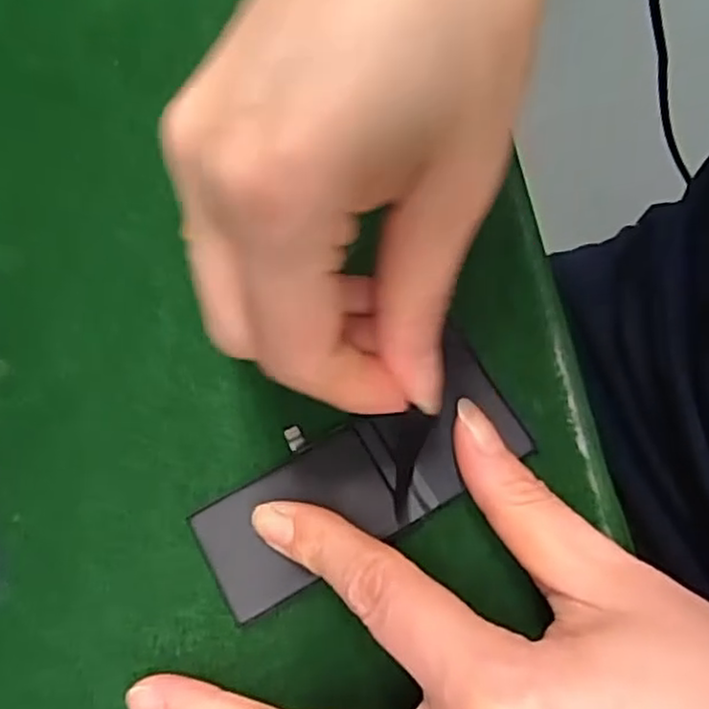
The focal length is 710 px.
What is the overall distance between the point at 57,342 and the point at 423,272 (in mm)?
128

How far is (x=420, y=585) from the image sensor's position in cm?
16.6

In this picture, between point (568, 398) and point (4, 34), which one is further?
point (4, 34)

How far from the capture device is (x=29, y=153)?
25.6cm

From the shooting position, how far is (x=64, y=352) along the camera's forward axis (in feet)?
0.73

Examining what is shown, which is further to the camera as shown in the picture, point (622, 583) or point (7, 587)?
point (7, 587)

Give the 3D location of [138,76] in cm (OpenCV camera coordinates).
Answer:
(-8.1, -10.4, 26.6)

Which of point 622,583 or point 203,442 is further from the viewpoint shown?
point 203,442

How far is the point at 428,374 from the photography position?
173 mm

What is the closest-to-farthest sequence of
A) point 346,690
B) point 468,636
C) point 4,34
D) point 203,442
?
point 468,636 → point 346,690 → point 203,442 → point 4,34

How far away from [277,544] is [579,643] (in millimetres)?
79

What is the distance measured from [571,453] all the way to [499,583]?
0.04 meters

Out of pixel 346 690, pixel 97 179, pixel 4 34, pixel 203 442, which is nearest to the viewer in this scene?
pixel 346 690

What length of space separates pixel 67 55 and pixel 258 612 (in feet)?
0.72

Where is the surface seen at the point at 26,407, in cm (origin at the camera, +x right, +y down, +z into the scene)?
(-9.9, 1.6, 21.5)

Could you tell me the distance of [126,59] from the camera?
26.9 cm

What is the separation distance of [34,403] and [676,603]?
183 mm

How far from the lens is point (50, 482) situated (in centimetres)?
20.6

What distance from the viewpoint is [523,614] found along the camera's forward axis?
0.617 ft

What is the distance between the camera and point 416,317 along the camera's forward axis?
164mm

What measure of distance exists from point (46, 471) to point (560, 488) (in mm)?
148

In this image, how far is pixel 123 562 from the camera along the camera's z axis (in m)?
0.20

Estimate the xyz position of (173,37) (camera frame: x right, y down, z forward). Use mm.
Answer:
(-69, -120, 270)
